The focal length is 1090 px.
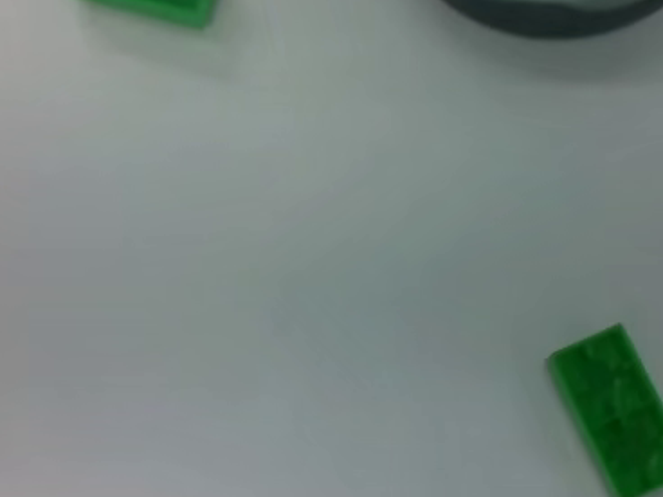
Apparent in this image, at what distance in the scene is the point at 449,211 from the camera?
22.5 centimetres

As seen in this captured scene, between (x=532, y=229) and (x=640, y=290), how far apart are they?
0.083 feet

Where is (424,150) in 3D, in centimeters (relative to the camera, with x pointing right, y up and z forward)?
(1.9, 2.1, 22.8)

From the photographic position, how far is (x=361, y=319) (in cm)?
22.2

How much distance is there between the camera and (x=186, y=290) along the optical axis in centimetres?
22.4

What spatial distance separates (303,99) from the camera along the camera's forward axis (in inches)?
9.10

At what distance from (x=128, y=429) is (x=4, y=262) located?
0.043 metres

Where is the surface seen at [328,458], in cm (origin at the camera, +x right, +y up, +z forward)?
(-0.1, -4.2, 21.7)

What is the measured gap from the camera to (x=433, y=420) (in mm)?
217

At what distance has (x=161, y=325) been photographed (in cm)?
22.3

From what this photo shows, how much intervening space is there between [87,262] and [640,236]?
0.373ft

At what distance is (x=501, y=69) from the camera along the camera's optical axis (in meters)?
0.231

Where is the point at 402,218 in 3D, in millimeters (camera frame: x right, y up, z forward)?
(15, 6, 225)

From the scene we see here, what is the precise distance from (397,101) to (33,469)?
0.105 metres

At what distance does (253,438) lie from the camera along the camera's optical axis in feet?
0.716

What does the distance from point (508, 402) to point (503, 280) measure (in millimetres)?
25

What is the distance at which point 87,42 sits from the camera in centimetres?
23.5
